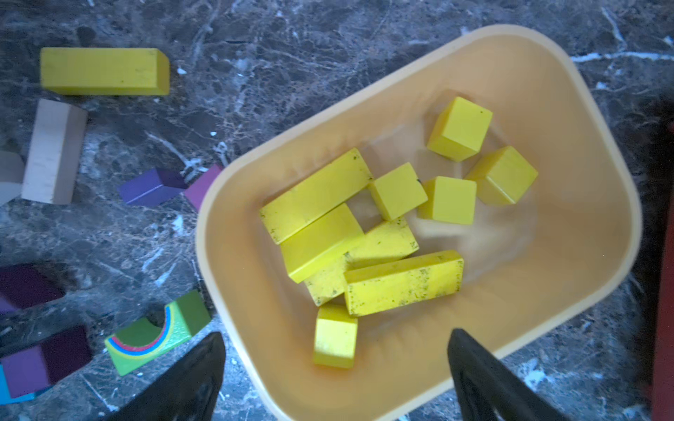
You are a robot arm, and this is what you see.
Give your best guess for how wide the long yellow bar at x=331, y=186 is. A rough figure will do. Approx. 29mm
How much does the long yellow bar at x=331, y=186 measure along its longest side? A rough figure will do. Approx. 90mm
